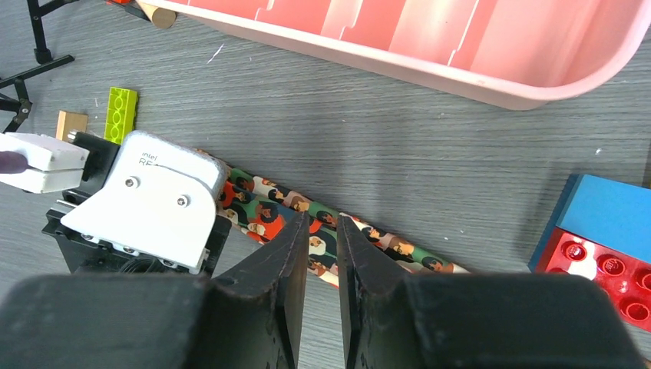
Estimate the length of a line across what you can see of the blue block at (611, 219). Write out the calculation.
Real size: about 3.2 cm
Opposite edges: (602, 244), (626, 183)
Size in pixels = sqrt((626 - 602)^2 + (244 - 183)^2) = 66 px
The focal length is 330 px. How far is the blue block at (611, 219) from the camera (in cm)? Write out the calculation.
Distance from the camera = focal length * real size / size in pixels = 330 * 3.2 / 66 = 16.0 cm
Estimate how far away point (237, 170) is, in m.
0.30
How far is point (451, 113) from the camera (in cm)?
23.0
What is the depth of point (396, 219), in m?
0.25
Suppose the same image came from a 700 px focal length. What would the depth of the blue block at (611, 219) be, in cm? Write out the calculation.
Distance from the camera = focal length * real size / size in pixels = 700 * 3.2 / 66 = 33.9 cm
